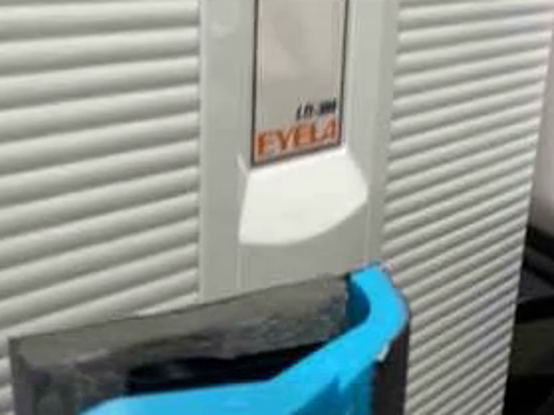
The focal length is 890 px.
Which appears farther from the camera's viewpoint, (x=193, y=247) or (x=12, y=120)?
(x=193, y=247)

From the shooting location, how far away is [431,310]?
34.0cm

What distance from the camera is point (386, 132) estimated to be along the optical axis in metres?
0.285

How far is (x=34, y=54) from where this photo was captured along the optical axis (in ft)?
0.621

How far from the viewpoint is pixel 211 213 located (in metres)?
0.239

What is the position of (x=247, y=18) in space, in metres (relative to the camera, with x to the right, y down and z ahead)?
(-0.008, -0.049, 0.231)

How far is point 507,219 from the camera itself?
36.8 centimetres

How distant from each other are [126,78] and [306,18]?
0.064 m

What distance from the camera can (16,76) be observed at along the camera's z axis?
0.187 metres

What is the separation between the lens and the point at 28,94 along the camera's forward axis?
190 millimetres

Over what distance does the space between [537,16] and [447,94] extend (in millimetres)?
62

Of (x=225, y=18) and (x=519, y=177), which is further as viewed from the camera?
(x=519, y=177)

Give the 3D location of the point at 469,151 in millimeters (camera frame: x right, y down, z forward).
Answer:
(71, -21, 332)

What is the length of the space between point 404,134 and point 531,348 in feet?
1.190

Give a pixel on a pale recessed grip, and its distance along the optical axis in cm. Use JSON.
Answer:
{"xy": [306, 205], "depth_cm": 26.6}

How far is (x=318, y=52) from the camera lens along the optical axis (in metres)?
0.256

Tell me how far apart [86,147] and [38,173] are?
0.044 feet

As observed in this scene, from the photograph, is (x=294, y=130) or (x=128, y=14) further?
(x=294, y=130)
